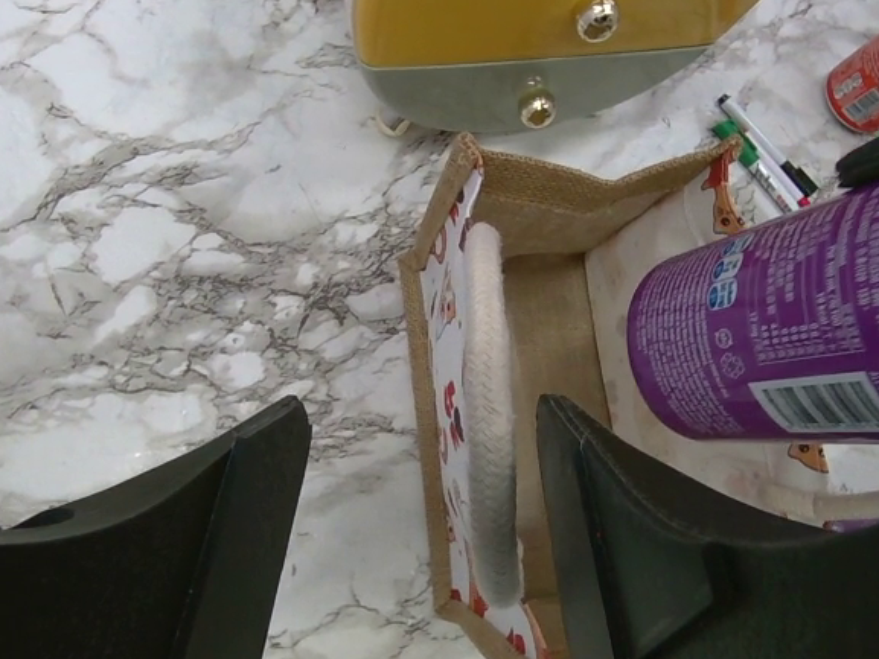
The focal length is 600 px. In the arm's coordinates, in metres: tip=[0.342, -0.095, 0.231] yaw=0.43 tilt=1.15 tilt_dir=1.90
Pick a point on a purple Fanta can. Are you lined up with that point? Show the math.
Purple Fanta can: at (785, 329)
Where the gripper would land if lowered vertically: (354, 458)
Gap right in the image ≈ 0.084 m
Gap up in the image ≈ 0.018 m
Image right, in the arm's axes = (cos(yaw), sin(yaw)) = (cos(0.43), sin(0.43)) = (0.909, 0.417)
Image up, in the arm's axes = (-sin(yaw), cos(yaw)) = (-0.417, 0.909)
Move = gap right × image right + gap up × image up = 0.084 × (0.909, 0.417) + 0.018 × (-0.417, 0.909) = (0.069, 0.051) m
Target = tip + move = (0.342, -0.095) + (0.069, 0.051) = (0.411, -0.044) m
Distance to move = √(0.069² + 0.051²) = 0.086 m
Lined up (within 0.02 m)? 0.086 ≥ 0.02, so no
